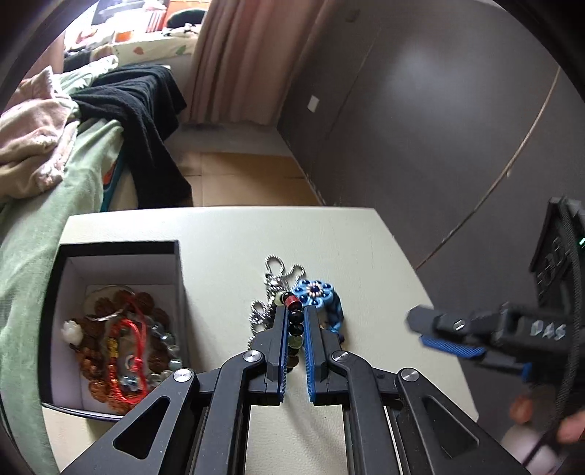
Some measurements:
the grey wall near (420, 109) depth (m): 0.512
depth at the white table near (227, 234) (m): 0.221
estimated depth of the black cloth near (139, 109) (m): 0.386
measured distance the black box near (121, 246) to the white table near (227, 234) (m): 0.115
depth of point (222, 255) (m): 0.205
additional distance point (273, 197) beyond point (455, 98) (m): 0.578
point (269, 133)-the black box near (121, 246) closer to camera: black box near (121, 246)
